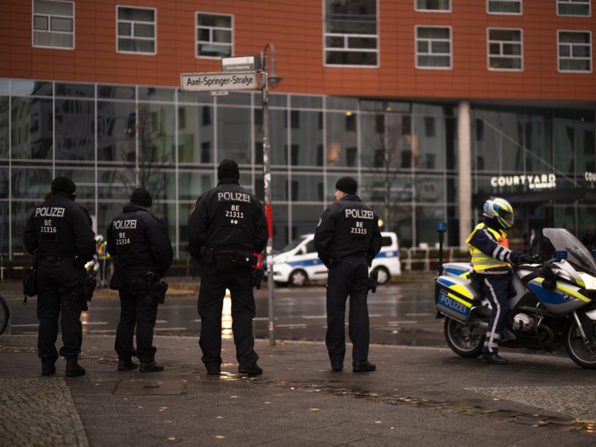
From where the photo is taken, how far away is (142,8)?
37.9 meters

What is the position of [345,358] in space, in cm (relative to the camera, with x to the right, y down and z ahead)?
(56, 158, 1028)

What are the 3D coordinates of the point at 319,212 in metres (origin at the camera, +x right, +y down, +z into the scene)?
(0.99, -0.52, 40.33)

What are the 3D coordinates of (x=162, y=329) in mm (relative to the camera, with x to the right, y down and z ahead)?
(-2316, 1800, 15013)

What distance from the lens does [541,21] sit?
42.9 meters

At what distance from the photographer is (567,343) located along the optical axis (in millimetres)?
9287

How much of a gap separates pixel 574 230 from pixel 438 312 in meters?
36.9

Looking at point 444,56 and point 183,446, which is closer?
point 183,446

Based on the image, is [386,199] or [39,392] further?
[386,199]

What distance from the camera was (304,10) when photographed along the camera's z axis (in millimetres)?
40093

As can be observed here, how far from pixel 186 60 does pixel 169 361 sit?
2996cm

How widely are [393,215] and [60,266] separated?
3391 centimetres

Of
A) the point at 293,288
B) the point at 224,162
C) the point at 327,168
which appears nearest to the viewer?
the point at 224,162

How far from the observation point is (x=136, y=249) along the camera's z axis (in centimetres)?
879

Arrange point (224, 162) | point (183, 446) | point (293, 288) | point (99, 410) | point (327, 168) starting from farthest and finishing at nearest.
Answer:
point (327, 168) → point (293, 288) → point (224, 162) → point (99, 410) → point (183, 446)

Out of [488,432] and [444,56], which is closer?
[488,432]

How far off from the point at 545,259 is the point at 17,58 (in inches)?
1207

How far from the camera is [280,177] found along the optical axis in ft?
131

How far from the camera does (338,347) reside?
901 centimetres

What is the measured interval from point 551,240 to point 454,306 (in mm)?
1419

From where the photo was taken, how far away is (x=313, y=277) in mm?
27980

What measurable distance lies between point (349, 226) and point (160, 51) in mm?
30442

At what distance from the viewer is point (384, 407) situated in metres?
6.79
